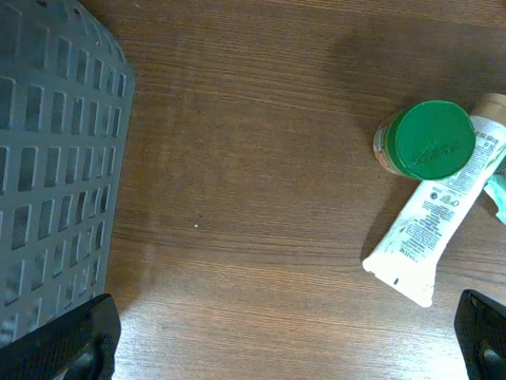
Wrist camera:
the green-lidded jar located at (x=426, y=137) left-right relation to gripper = right
the grey basket located at (x=43, y=75) left or right of hand = left
forward TCP travel left to the grey basket located at (x=43, y=75) (mm) = 141
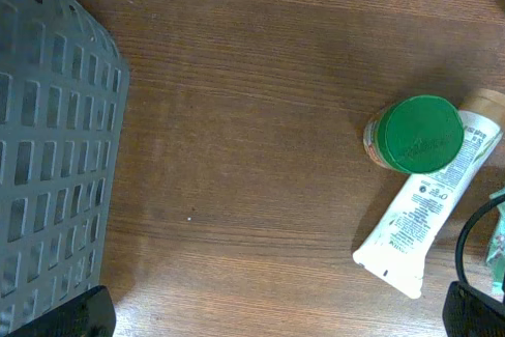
the green-lidded jar located at (x=415, y=131) left-right relation to gripper = right
the grey basket located at (x=39, y=69) left or right of hand = left
forward TCP travel left to the green-lidded jar located at (x=415, y=131) (mm) = 197
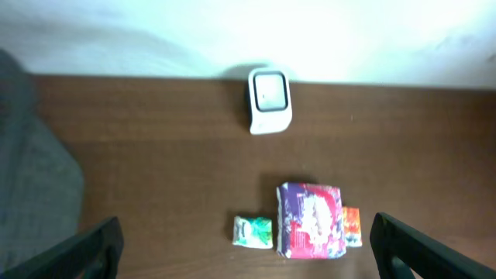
forward TCP travel left to the teal plastic packet located at (x=252, y=236) (mm) = 264
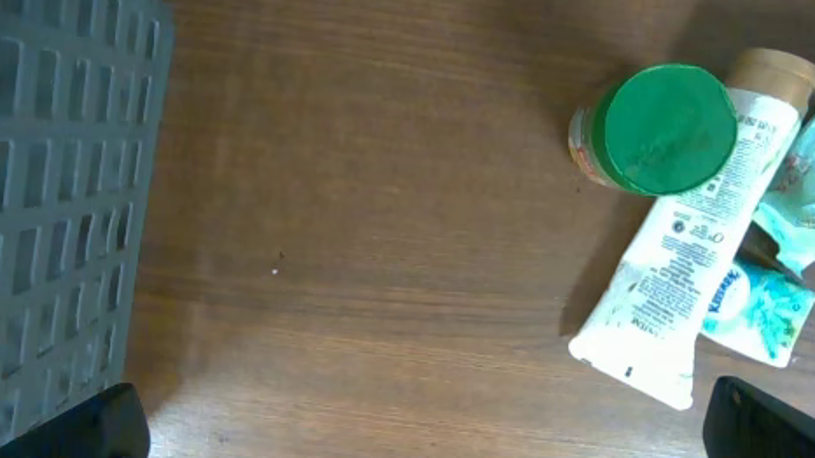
forward TCP travel left to the grey basket located at (x=21, y=18) (mm) = 141
